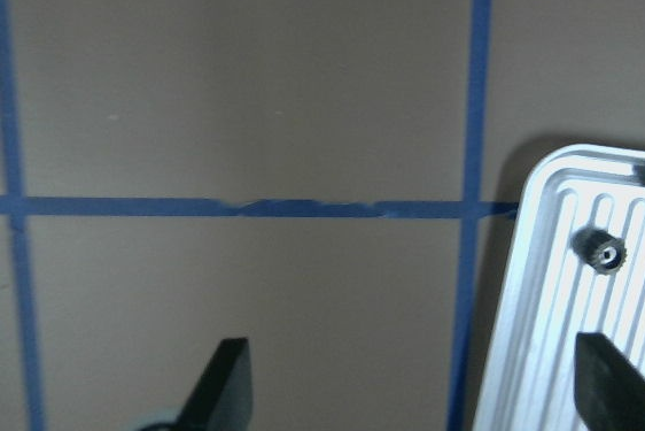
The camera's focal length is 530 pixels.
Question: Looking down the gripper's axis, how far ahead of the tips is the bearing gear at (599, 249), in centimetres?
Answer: roughly 12.2 cm

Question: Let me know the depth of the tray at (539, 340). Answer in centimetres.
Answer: roughly 30.2 cm

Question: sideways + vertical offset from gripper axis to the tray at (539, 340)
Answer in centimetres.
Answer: right: 8.4 cm, down: 6.3 cm

